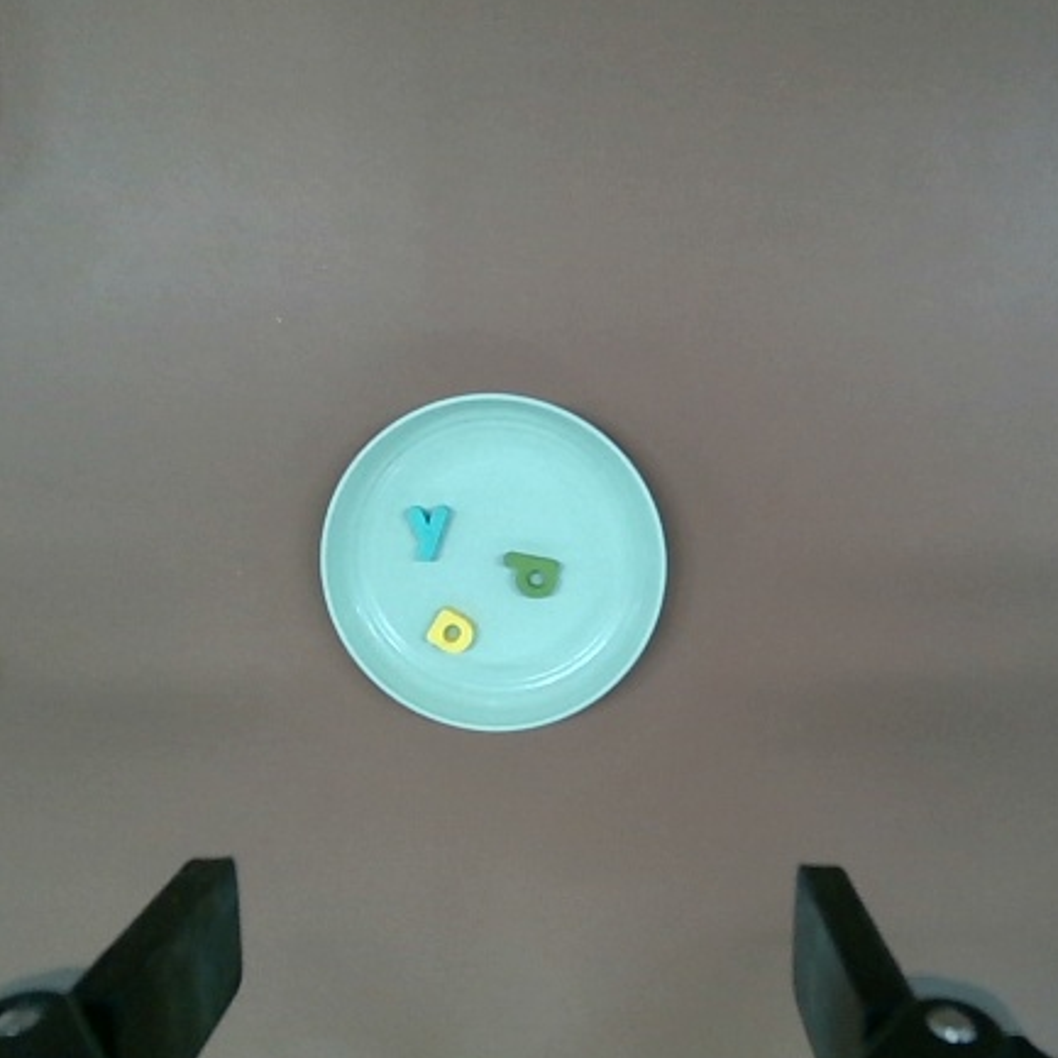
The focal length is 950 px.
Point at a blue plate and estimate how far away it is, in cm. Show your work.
Pixel: (492, 536)
Endpoints: (321, 561), (665, 561)
Size in pixels = 665 - 321 = 344 px
Real size ~ 19.9 cm
Distance from the camera = focal length * real size / size in pixels = 950 * 19.9 / 344 = 55.0 cm
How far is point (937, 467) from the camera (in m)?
0.55
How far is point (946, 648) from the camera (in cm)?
57.2
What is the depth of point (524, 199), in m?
0.53
